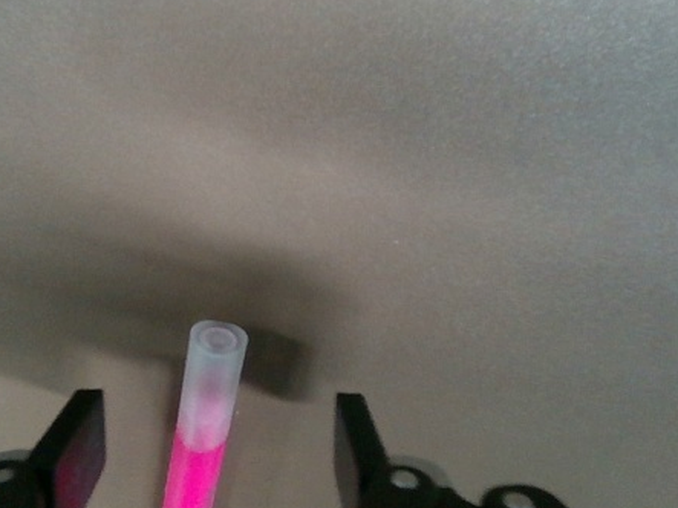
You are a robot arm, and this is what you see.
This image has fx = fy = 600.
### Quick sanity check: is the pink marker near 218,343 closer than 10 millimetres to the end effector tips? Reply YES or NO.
NO

